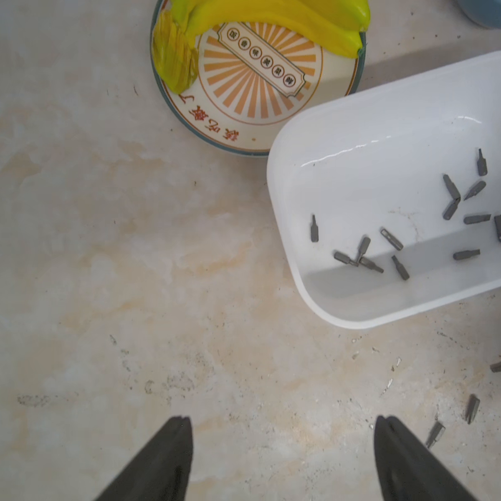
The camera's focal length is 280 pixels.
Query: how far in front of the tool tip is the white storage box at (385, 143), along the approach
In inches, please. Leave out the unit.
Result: 9.1
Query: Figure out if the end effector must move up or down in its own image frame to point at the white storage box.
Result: up
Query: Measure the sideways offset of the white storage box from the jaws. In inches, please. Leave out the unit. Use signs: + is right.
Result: 4.4
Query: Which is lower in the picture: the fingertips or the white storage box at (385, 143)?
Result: the fingertips
